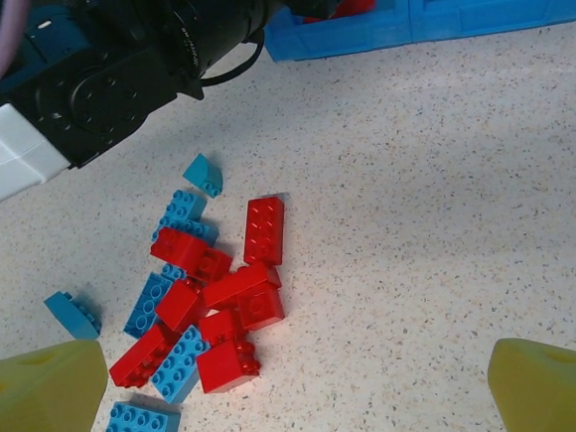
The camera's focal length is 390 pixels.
**camera distance: the spot at [506, 409] less than the spot at [358, 229]?
Options: No | Yes**
Yes

**how far away is the spot at [423, 229] from the camera in this shot
Options: 331mm | 548mm | 1496mm | 905mm**
331mm

**From this vantage point, how far off is the spot at [121, 214]?
Options: 1049mm | 477mm | 217mm | 99mm**
477mm

**I'm wondering how far the spot at [77, 289] is from the spot at [358, 229].
Options: 88mm | 172mm | 45mm | 338mm**
338mm

